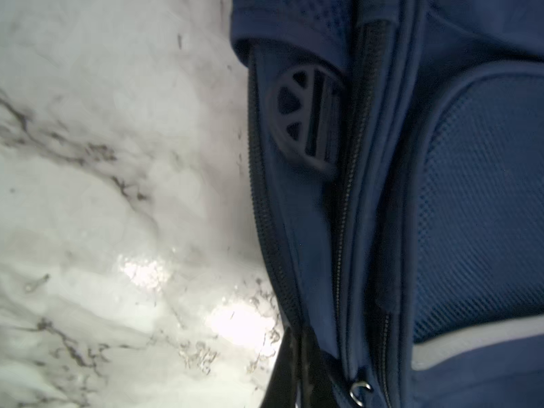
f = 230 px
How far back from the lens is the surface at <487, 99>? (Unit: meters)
approximately 0.085 m
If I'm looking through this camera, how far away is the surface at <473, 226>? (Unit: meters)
approximately 0.095 m
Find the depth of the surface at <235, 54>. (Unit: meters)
approximately 0.090 m
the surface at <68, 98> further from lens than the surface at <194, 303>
no
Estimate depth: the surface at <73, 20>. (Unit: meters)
approximately 0.088 m
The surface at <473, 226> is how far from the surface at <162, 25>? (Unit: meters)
approximately 0.152 m
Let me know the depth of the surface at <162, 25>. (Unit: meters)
approximately 0.092 m
